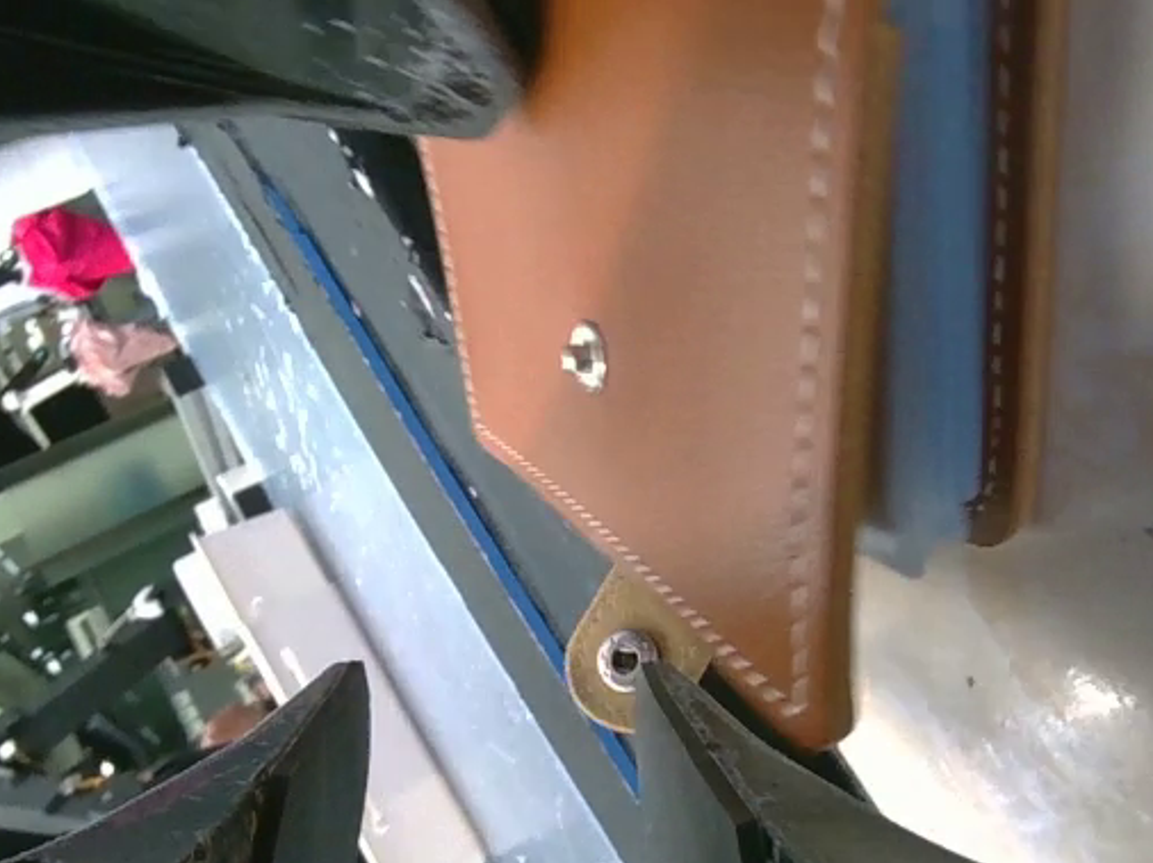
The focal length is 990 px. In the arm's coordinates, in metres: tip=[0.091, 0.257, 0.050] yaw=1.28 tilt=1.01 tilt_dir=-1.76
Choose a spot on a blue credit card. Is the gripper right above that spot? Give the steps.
Blue credit card: at (935, 265)
Spot straight below the gripper: (602, 622)
Gap right in the picture ~ 0.023 m
Gap up in the picture ~ 0.082 m
Picture right, in the arm's axes = (cos(yaw), sin(yaw)) = (cos(1.28), sin(1.28)) = (0.287, 0.958)
Picture up, in the arm's axes = (-sin(yaw), cos(yaw)) = (-0.958, 0.287)
Move = gap right * picture right + gap up * picture up = 0.023 * (0.287, 0.958) + 0.082 * (-0.958, 0.287) = (-0.072, 0.046) m
Target = tip + move = (0.091, 0.257) + (-0.072, 0.046) = (0.019, 0.303) m
Distance to move = sqrt((-0.072)**2 + 0.046**2) = 0.085 m
Lined up (within 0.02 m)? 0.085 >= 0.02, so no
